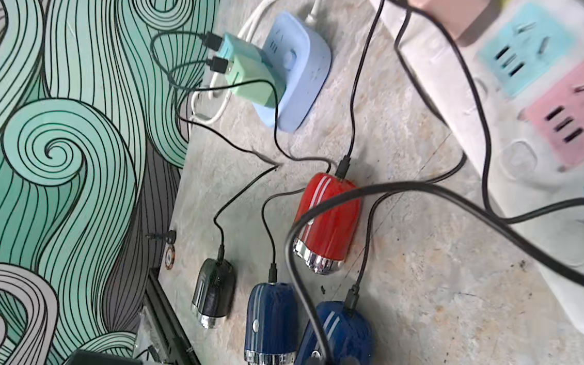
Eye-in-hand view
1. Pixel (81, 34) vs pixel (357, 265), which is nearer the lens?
pixel (357, 265)
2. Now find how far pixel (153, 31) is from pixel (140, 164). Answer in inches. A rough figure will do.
9 in
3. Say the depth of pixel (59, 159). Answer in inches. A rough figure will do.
24 in
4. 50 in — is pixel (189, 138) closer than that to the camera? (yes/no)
yes
